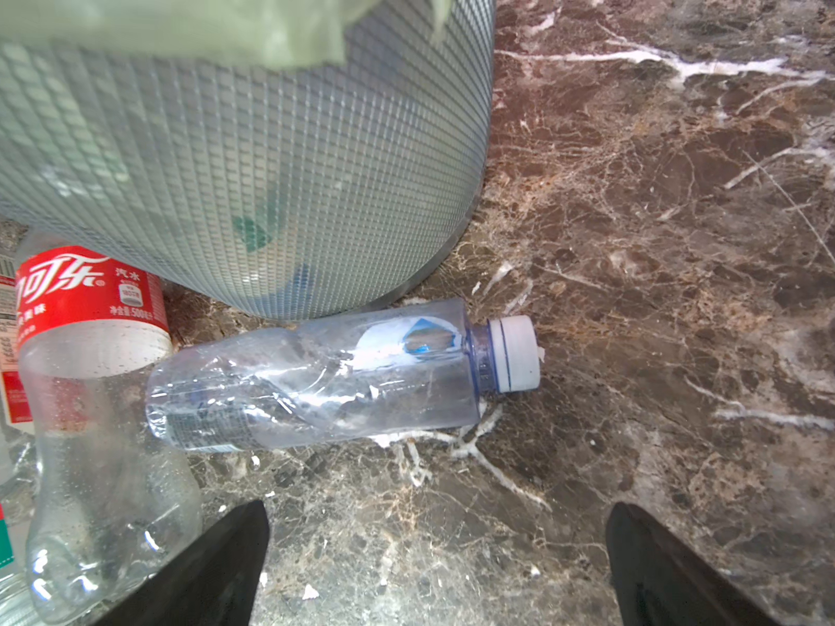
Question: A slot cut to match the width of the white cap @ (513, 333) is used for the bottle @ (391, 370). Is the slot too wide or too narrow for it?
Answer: Too narrow.

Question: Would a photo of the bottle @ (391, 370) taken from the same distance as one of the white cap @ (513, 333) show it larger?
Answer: Yes.

